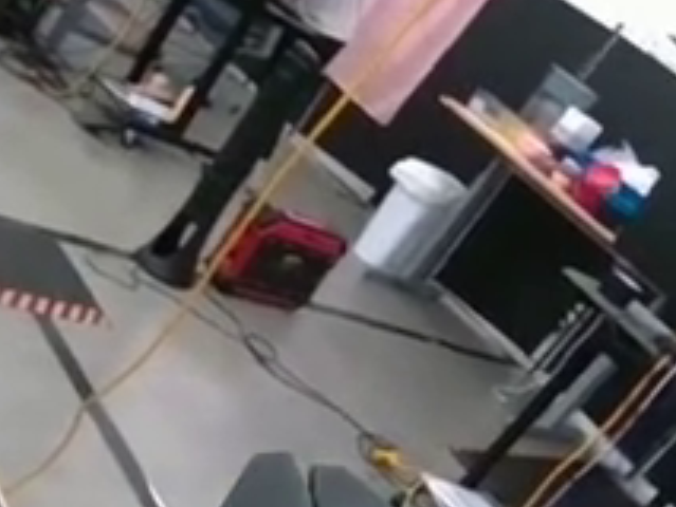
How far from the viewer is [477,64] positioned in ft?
16.573

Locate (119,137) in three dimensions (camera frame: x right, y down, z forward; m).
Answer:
(-1.006, -0.524, 4.656)

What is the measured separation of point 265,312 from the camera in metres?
4.074

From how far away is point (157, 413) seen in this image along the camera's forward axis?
9.598 ft

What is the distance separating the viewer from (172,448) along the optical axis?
2.805 m

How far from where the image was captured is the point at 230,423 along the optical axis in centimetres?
312.7

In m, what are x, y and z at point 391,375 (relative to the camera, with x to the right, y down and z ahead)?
(0.211, 0.515, 4.339)

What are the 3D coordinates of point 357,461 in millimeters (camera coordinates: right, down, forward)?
(55, 699, 3446)

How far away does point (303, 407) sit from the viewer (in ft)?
11.581

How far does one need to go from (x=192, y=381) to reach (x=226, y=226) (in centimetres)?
97.2

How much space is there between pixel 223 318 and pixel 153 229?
52.7cm

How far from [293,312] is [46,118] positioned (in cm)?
134.2

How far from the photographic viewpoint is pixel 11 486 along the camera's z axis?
224.5cm

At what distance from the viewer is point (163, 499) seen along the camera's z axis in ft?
8.403

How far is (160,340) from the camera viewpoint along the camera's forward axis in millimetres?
3270

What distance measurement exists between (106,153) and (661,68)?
7.782 ft
